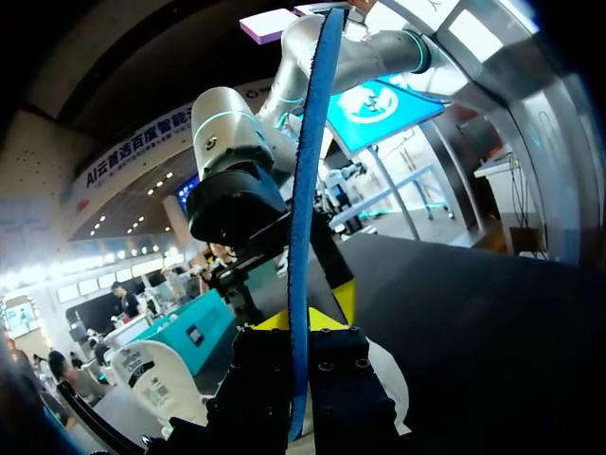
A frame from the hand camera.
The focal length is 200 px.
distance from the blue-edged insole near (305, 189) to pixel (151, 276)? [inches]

~260.5 inches

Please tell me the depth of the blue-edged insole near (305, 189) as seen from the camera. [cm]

I'd say 6.4 centimeters.

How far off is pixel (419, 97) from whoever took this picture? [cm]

37.1 centimeters or so.

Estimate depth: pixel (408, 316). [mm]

Depth: 242 millimeters.

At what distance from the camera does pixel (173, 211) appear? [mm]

Close to 5981 millimeters.

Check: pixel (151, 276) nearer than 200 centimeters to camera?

no

